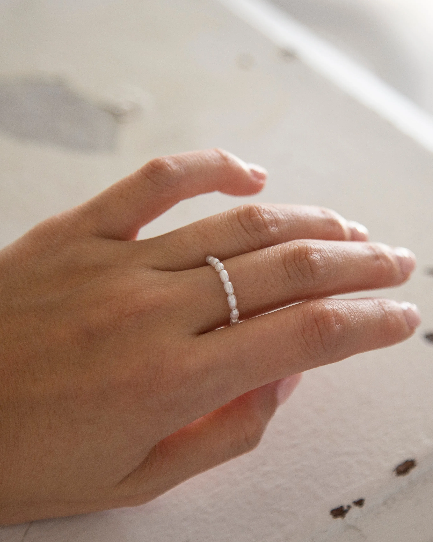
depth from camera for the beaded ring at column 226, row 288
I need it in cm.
18.4 centimetres
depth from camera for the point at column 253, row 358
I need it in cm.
17.8 centimetres
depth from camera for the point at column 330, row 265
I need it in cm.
18.9 centimetres
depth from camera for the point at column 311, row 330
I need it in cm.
17.9 centimetres
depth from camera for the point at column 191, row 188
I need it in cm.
20.5 centimetres
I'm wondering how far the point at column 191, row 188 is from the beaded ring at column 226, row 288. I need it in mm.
38 millimetres
